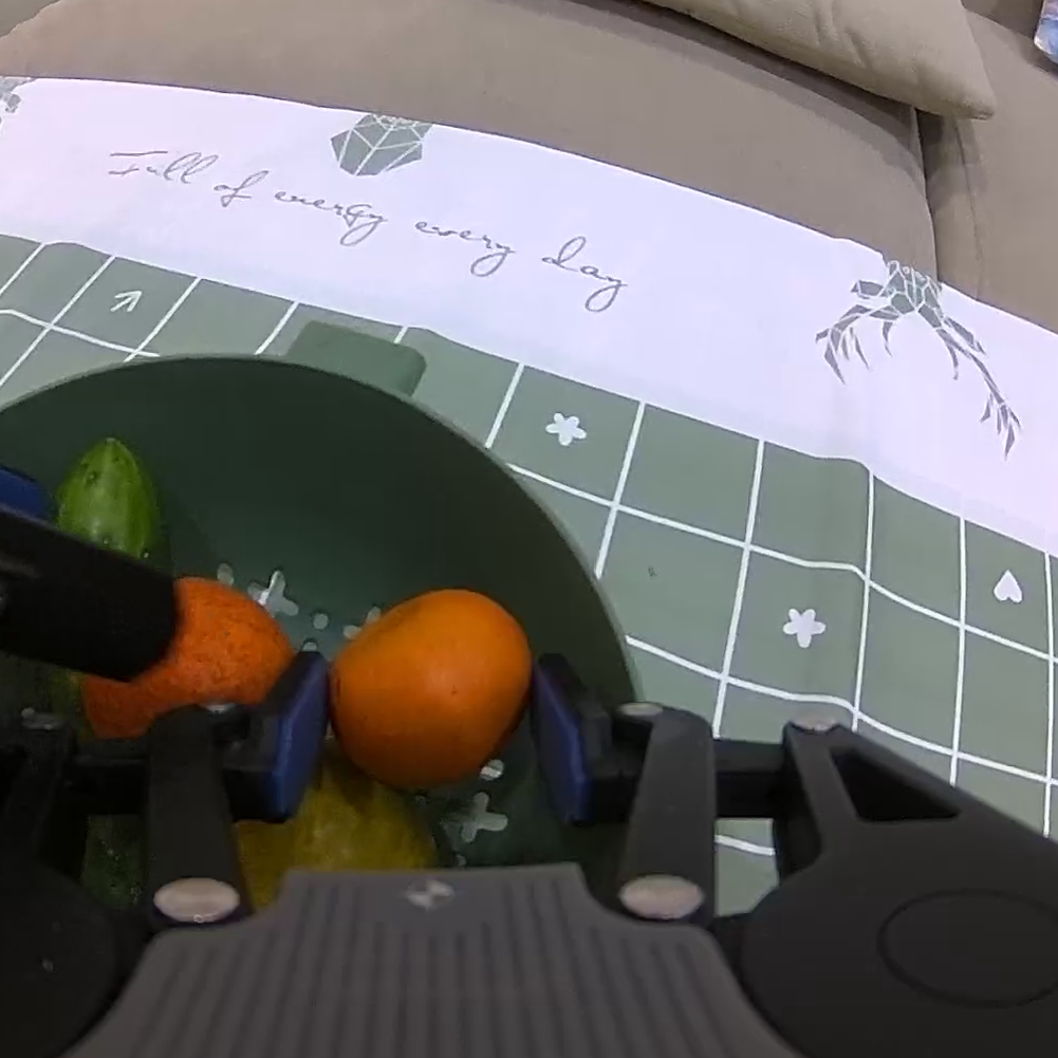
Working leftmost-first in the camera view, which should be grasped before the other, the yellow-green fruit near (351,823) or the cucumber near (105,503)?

The cucumber

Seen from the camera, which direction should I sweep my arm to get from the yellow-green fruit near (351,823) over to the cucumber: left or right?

Left

